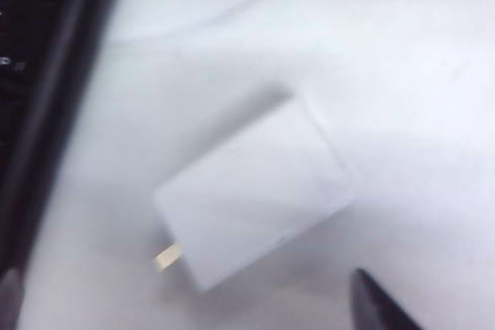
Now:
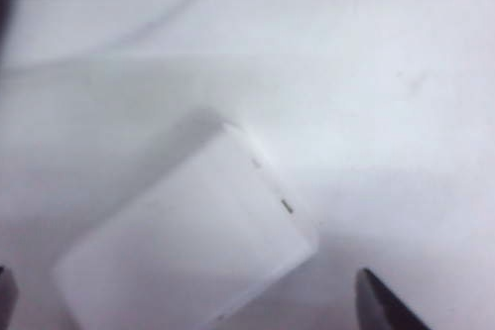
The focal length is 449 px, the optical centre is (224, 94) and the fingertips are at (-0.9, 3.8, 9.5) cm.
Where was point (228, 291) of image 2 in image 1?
[290, 221]
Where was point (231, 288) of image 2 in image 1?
[292, 219]
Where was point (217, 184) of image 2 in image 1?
[287, 138]
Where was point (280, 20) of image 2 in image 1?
[342, 11]
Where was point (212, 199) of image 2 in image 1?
[282, 150]
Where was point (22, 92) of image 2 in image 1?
[123, 62]
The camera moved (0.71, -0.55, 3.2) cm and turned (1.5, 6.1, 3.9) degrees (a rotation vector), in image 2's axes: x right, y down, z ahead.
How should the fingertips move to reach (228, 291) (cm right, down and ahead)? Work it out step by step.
In image 1: (290, 221)
Lens distortion: small
Corrected for the turn = (290, 221) rotated by (-1.5, -6.1, -3.9) degrees = (251, 229)
Disparity in y = 229 - 291 = -62 px
Pixels from centre = 229 - 94 = 135 px
Depth = (focal length * move down - pixels from centre * move ahead) / disparity = (449 * (-0.55) - 135 * 3.2) / (-62) = (-246.95 - 432) / (-62) = -678.95 / (-62) = 11.0 cm
Right of the camera = (x - centre x) * depth / focal length = (228 - 224) * 11.0 / 449 = 0.1 cm
Down from the camera = (y - centre y) * depth / focal length = (291 - 94) * 11.0 / 449 = 4.8 cm
From the fingertips = (right, down, depth) - fingertips = (0.1, 4.8, 11.0) - (-0.9, 3.8, 9.5) = (1.0, 1.0, 1.5) cm
Between the fingers? maybe
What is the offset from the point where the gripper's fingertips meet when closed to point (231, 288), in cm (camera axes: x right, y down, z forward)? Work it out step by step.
In image 1: (292, 219)
Lens distortion: small
Corrected for the turn = (292, 219) rotated by (-1.5, -6.1, -3.9) degrees = (253, 227)
Disparity in y = 227 - 288 = -61 px
Pixels from centre = 227 - 94 = 133 px
Depth = (focal length * move down - pixels from centre * move ahead) / disparity = (449 * (-0.55) - 133 * 3.2) / (-61) = (-246.95 - 425.6) / (-61) = -672.55 / (-61) = 11.0 cm
Right of the camera = (x - centre x) * depth / focal length = (231 - 224) * 11.0 / 449 = 0.2 cm
Down from the camera = (y - centre y) * depth / focal length = (288 - 94) * 11.0 / 449 = 4.8 cm
From the fingertips = (right, down, depth) - fingertips = (0.2, 4.8, 11.0) - (-0.9, 3.8, 9.5) = (1.1, 1.0, 1.5) cm
Between the fingers? maybe
